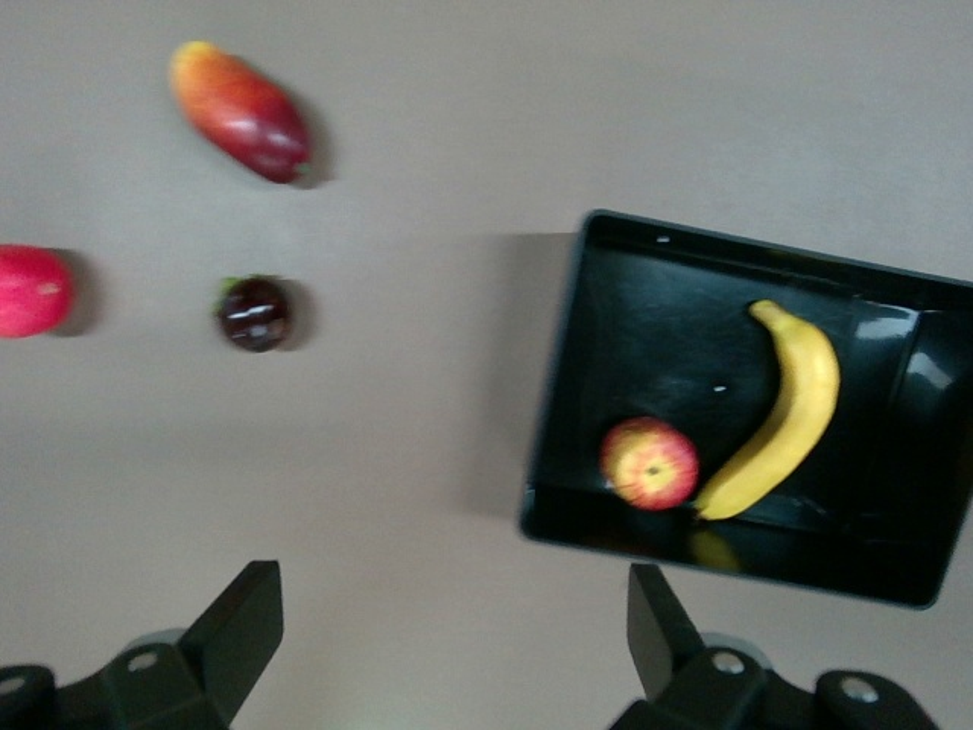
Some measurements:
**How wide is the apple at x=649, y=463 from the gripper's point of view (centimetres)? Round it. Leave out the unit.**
8

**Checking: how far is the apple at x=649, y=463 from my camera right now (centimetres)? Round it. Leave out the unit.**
46

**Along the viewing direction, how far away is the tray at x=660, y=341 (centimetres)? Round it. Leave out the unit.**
51

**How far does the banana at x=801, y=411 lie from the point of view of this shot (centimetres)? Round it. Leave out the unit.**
47

